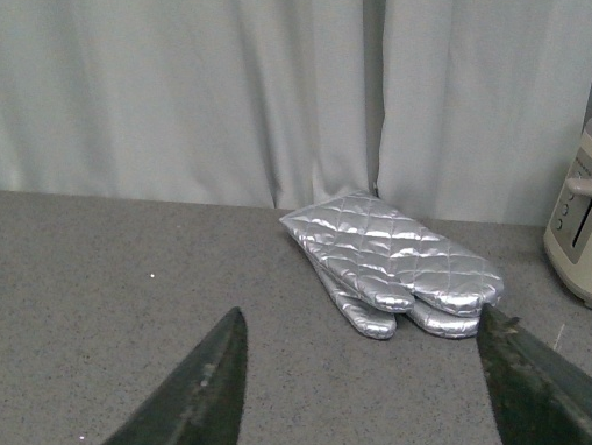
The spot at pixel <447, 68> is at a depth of 578 millimeters.
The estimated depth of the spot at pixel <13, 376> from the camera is 438 millimeters.
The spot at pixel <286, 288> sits 553 millimeters from the camera.
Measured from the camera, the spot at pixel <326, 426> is 393 millimeters away.
